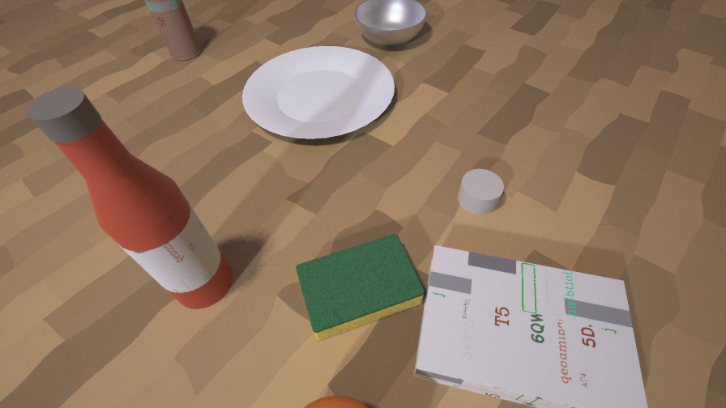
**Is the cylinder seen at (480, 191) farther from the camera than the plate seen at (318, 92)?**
No.

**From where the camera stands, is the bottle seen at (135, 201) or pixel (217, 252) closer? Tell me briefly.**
Closer: the bottle seen at (135, 201)

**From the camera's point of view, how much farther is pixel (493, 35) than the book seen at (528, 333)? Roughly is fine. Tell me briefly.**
About 35cm.

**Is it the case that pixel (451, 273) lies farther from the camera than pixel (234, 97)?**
No.

